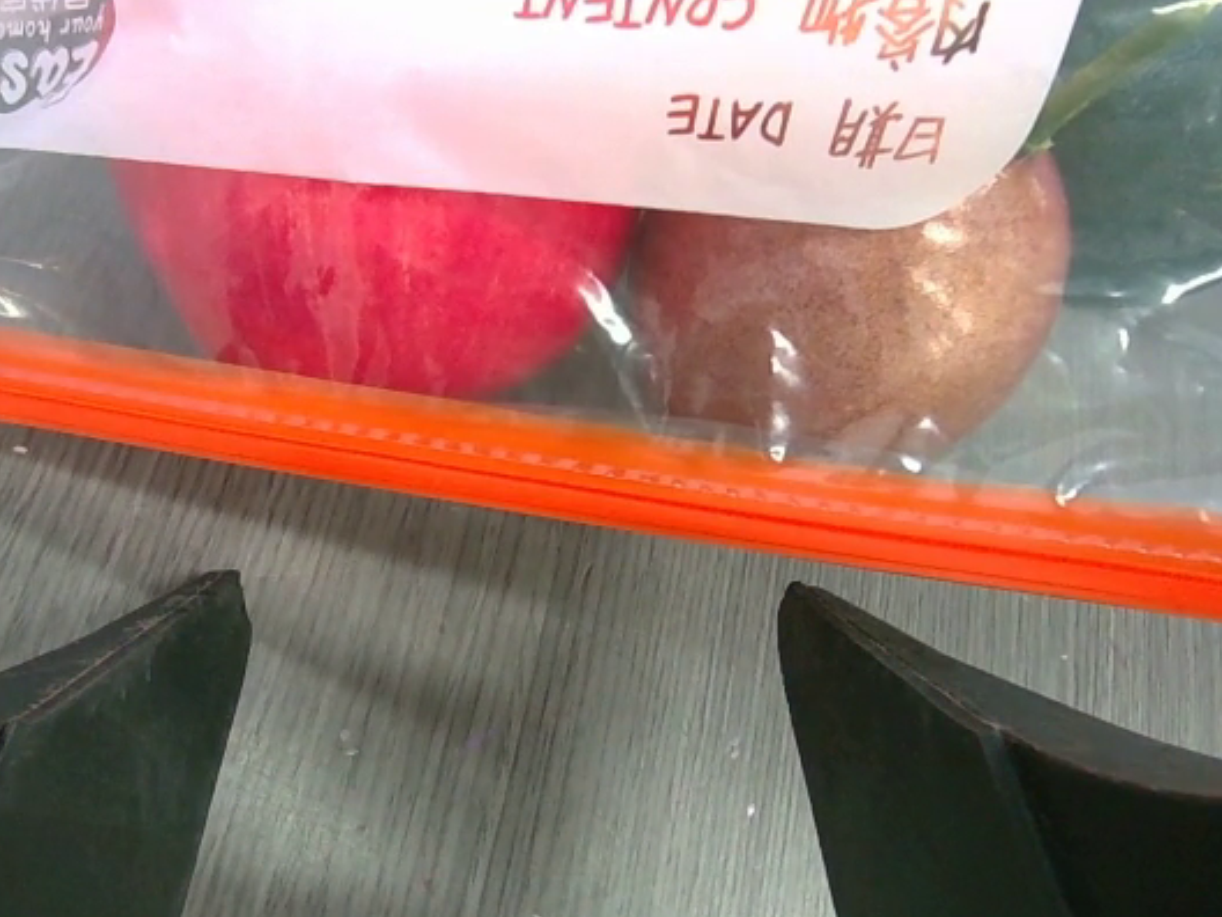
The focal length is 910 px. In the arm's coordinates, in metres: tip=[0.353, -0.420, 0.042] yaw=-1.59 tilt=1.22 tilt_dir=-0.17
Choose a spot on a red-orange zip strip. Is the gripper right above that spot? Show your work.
Red-orange zip strip: pixel (1153, 559)
Spot straight below the gripper: (509, 595)
Offset right in the picture ≈ 0.044 m
Offset up in the picture ≈ -0.005 m, after correcting for the viewing angle (in raw pixels, the point is above the landing spot)
Picture right, in the arm's axes = (cos(yaw), sin(yaw)) = (cos(-1.59), sin(-1.59)) = (-0.019, -1.000)
Picture up, in the arm's axes = (-sin(yaw), cos(yaw)) = (1.000, -0.019)
Move = offset right × picture right + offset up × picture up = 0.044 × (-0.019, -1.000) + (-0.005) × (1.000, -0.019) = (-0.006, -0.044) m
New position = tip + move = (0.353, -0.420) + (-0.006, -0.044) = (0.347, -0.464) m
Length of the move = √((-0.006)² + (-0.044)²) = 0.044 m
Lined up (within 0.02 m)? 0.044 ≥ 0.02, so no
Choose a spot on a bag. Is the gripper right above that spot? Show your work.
Bag: pixel (838, 251)
Spot straight below the gripper: (509, 595)
Offset right in the picture ≈ 0.011 m
Offset up in the picture ≈ 0.029 m
Picture right, in the arm's axes = (cos(yaw), sin(yaw)) = (cos(-1.59), sin(-1.59)) = (-0.019, -1.000)
Picture up, in the arm's axes = (-sin(yaw), cos(yaw)) = (1.000, -0.019)
Move = offset right × picture right + offset up × picture up = 0.011 × (-0.019, -1.000) + 0.029 × (1.000, -0.019) = (0.029, -0.012) m
New position = tip + move = (0.353, -0.420) + (0.029, -0.012) = (0.382, -0.432) m
Length of the move = √(0.029² + (-0.012)²) = 0.031 m
Lined up (within 0.02 m)? 0.031 ≥ 0.02, so no
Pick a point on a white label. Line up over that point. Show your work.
White label: pixel (825, 77)
Spot straight below the gripper: (509, 595)
Offset right in the picture ≈ 0.000 m
Offset up in the picture ≈ 0.039 m
Picture right, in the arm's axes = (cos(yaw), sin(yaw)) = (cos(-1.59), sin(-1.59)) = (-0.019, -1.000)
Picture up, in the arm's axes = (-sin(yaw), cos(yaw)) = (1.000, -0.019)
Move = offset right × picture right + offset up × picture up = 0.000 × (-0.019, -1.000) + 0.039 × (1.000, -0.019) = (0.039, -0.001) m
New position = tip + move = (0.353, -0.420) + (0.039, -0.001) = (0.392, -0.421) m
Length of the move = √(0.039² + (-0.001)²) = 0.039 m
Lined up to begin with (within 0.02 m)? 0.039 ≥ 0.02, so no
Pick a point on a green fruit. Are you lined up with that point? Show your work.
Green fruit: pixel (1162, 153)
Spot straight below the gripper: (509, 595)
Offset right in the picture ≈ 0.044 m
Offset up in the picture ≈ 0.040 m
Picture right, in the arm's axes = (cos(yaw), sin(yaw)) = (cos(-1.59), sin(-1.59)) = (-0.019, -1.000)
Picture up, in the arm's axes = (-sin(yaw), cos(yaw)) = (1.000, -0.019)
Move = offset right × picture right + offset up × picture up = 0.044 × (-0.019, -1.000) + 0.040 × (1.000, -0.019) = (0.039, -0.045) m
New position = tip + move = (0.353, -0.420) + (0.039, -0.045) = (0.392, -0.465) m
Length of the move = √(0.039² + (-0.045)²) = 0.060 m
Lined up (within 0.02 m)? 0.060 ≥ 0.02, so no
